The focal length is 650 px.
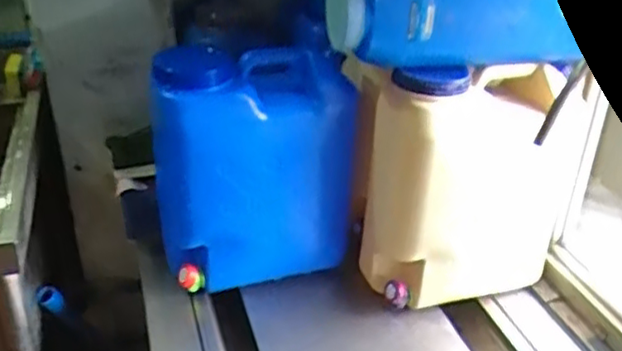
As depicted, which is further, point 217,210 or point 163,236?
point 163,236

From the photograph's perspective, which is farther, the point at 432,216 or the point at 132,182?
the point at 132,182

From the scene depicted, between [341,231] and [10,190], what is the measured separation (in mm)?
590

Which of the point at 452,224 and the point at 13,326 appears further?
the point at 452,224

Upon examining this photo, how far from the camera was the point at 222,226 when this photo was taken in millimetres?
1085

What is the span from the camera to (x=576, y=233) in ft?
3.919

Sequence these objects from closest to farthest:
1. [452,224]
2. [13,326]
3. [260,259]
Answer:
[13,326] < [452,224] < [260,259]

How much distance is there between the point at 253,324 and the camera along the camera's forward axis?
110.1 cm

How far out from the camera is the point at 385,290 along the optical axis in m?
1.110

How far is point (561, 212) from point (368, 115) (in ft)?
1.229

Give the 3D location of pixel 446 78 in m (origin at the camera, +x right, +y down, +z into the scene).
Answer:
(0.196, -0.141, 0.939)

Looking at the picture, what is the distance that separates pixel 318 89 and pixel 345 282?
1.209 ft

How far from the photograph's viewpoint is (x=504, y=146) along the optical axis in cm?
102.0

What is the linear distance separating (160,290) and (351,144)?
0.440m

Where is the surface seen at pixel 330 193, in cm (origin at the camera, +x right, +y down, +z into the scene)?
(3.4, 3.1, 113.2)

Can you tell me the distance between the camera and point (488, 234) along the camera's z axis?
1072 mm

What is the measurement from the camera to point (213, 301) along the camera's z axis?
44.43 inches

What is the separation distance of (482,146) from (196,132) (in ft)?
1.432

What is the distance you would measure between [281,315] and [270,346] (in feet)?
0.257

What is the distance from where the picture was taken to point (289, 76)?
3.288 feet

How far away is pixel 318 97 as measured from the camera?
1.036 metres

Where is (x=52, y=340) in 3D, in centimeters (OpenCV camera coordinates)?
(-54.2, 34.6, 136.1)

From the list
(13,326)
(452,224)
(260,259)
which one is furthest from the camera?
(260,259)
